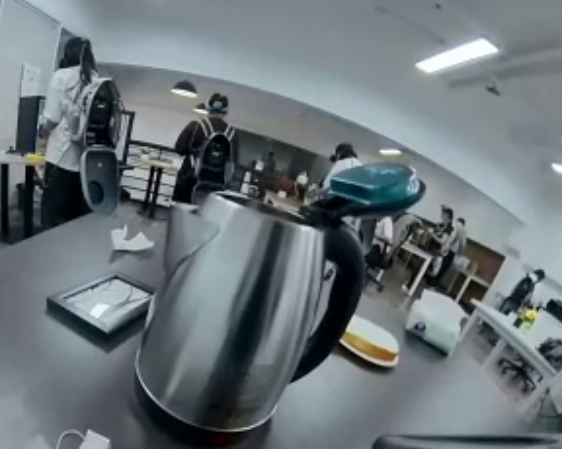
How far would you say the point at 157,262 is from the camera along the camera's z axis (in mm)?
587

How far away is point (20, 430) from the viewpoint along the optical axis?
5.51 inches

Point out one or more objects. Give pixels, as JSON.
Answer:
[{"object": "flat black tablet", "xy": [102, 305]}]

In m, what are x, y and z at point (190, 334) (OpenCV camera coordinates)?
(-0.074, 0.091, 0.228)

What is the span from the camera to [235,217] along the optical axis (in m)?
0.23

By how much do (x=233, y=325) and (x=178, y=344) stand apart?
0.06 meters

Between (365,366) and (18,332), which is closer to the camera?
(18,332)

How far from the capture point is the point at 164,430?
0.727ft

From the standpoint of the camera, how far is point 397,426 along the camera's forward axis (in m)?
0.40

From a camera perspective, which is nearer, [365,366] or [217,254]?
[217,254]

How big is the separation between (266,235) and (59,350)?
270 mm

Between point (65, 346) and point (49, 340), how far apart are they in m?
0.02

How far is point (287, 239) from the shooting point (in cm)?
23.5

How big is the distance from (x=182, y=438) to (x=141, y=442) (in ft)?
0.14

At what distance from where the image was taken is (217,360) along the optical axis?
225 mm

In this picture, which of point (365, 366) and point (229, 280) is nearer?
point (229, 280)

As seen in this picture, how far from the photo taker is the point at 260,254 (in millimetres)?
226

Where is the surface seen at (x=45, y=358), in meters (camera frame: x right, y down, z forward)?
(-0.253, 0.133, 0.230)
